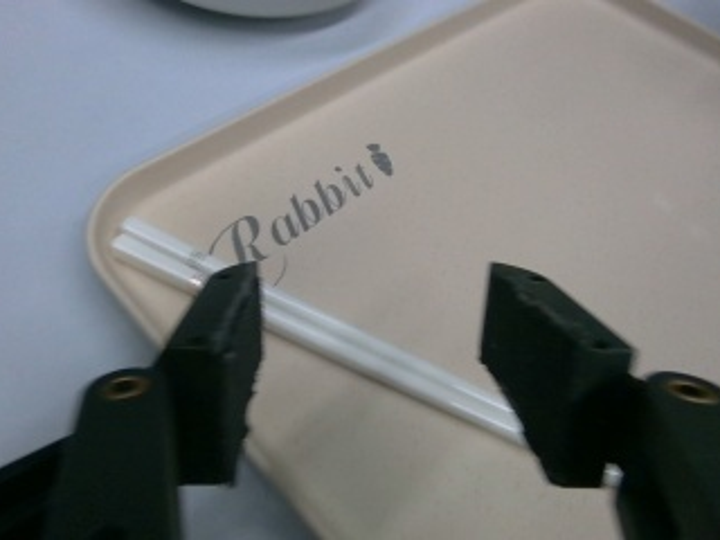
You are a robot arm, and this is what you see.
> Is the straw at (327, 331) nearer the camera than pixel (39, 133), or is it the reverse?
the straw at (327, 331)
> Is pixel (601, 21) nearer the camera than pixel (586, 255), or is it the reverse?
pixel (586, 255)
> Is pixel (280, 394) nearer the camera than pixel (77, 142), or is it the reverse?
pixel (280, 394)
